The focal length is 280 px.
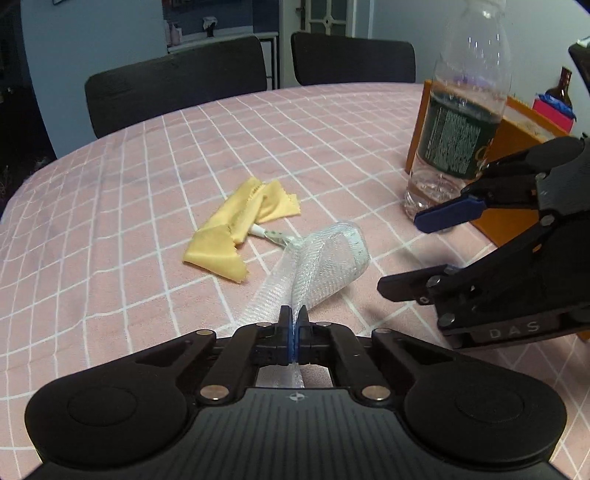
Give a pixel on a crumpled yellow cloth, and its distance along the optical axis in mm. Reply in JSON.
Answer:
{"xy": [240, 229], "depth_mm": 212}

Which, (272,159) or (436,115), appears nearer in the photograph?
(436,115)

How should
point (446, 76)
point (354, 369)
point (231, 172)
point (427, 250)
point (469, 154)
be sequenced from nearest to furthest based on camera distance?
point (354, 369)
point (446, 76)
point (469, 154)
point (427, 250)
point (231, 172)

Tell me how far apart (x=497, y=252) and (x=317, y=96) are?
1.610 ft

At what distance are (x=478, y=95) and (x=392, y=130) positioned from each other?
254mm

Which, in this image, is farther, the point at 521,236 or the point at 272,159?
the point at 272,159

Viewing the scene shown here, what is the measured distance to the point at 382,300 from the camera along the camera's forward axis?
181 millimetres

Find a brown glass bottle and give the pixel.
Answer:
[561,86]

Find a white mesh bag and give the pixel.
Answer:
[325, 262]

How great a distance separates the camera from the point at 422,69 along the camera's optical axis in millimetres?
809

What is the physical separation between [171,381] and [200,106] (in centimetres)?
51.7

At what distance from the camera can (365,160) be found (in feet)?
1.014

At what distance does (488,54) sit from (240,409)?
226 mm

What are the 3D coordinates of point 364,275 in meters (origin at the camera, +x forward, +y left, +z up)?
(0.197, -0.049, -0.022)

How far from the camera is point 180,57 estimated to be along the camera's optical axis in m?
0.438

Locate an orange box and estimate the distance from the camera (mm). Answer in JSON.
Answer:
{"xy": [511, 136], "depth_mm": 165}

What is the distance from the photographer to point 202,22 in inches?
59.12

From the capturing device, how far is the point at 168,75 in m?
0.441

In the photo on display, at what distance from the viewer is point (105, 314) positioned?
0.546 feet

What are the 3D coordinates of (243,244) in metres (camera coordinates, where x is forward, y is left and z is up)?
(0.216, 0.042, 0.001)

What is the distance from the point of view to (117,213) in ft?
0.800

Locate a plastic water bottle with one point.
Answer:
(461, 122)
